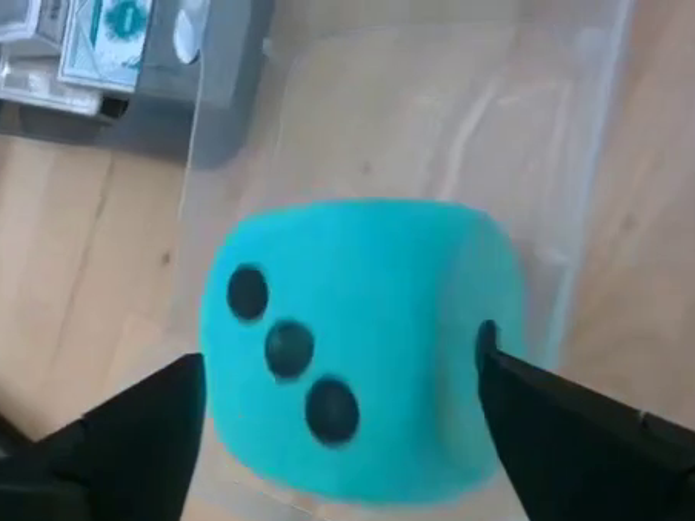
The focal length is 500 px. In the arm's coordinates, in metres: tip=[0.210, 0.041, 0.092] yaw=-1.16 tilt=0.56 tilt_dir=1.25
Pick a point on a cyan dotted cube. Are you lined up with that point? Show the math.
Cyan dotted cube: at (357, 371)
Where the gripper would land: (358, 359)
Gap right in the picture ≈ -0.001 m
Gap up in the picture ≈ -0.002 m
Picture right, in the arm's axes = (cos(yaw), sin(yaw)) = (cos(-1.16), sin(-1.16)) = (0.399, -0.917)
Picture up, in the arm's axes = (-sin(yaw), cos(yaw)) = (0.917, 0.399)
Move = gap right × picture right + gap up × picture up = -0.001 × (0.399, -0.917) + (-0.002) × (0.917, 0.399) = (-0.002, 0.000) m
Goal = tip + move = (0.210, 0.041) + (-0.002, 0.000) = (0.208, 0.041) m
Distance to move = √((-0.002)² + 0.000²) = 0.002 m
Lined up (within 0.02 m)? 0.002 < 0.02, so yes
